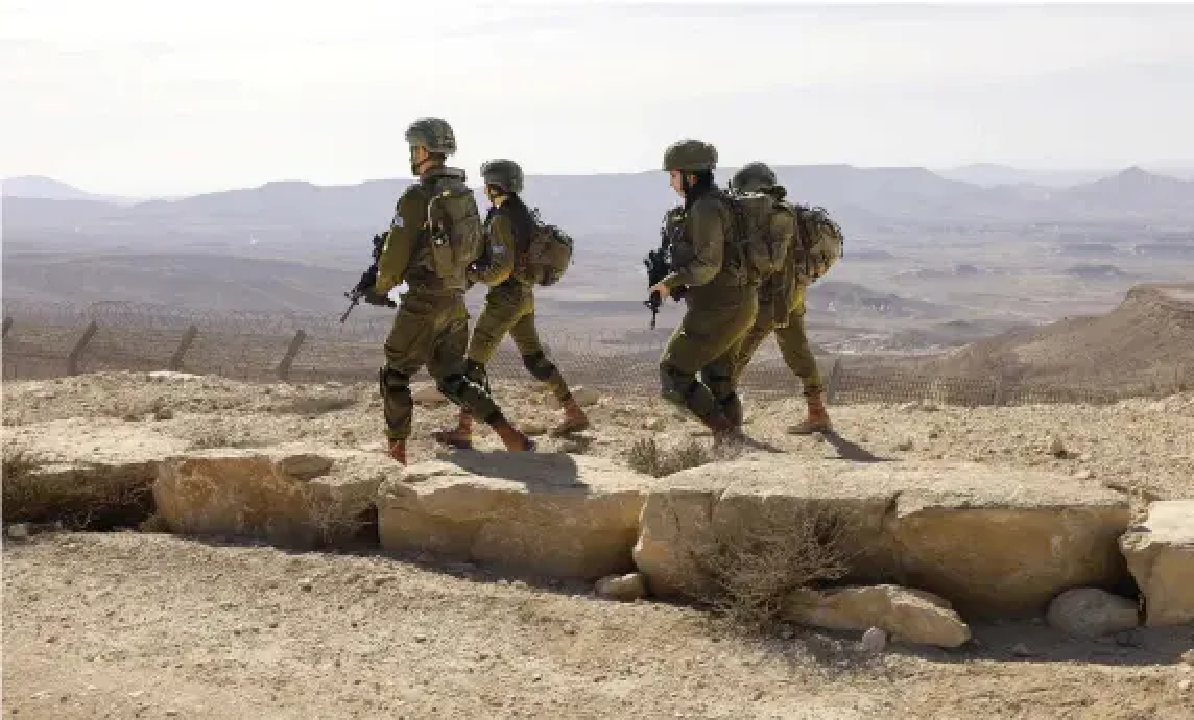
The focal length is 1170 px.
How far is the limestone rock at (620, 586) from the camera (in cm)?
470.7
